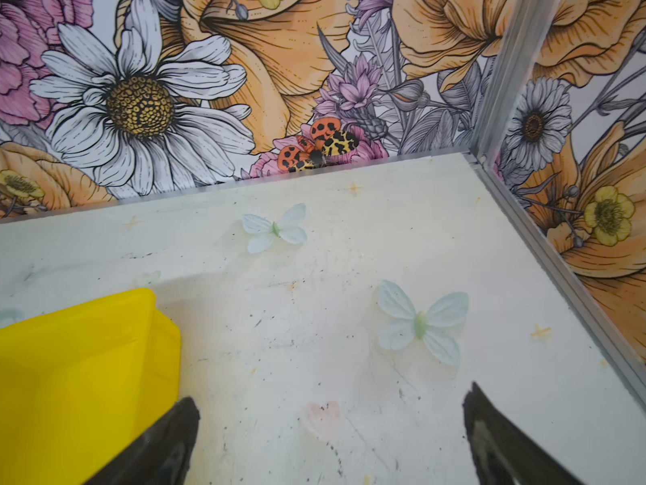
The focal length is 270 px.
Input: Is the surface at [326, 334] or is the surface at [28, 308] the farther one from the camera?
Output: The surface at [28, 308].
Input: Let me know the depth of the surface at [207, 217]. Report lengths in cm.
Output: ~45.4 centimetres.
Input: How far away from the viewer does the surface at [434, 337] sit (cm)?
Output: ~28.8 centimetres.
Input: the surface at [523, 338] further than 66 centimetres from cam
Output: No.
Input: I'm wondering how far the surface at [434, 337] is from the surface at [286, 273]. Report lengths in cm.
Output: ~19.5 centimetres.
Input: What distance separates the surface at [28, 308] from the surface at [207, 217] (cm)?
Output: ~25.7 centimetres.
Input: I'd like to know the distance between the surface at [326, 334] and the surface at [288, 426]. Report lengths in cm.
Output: ~9.2 centimetres.
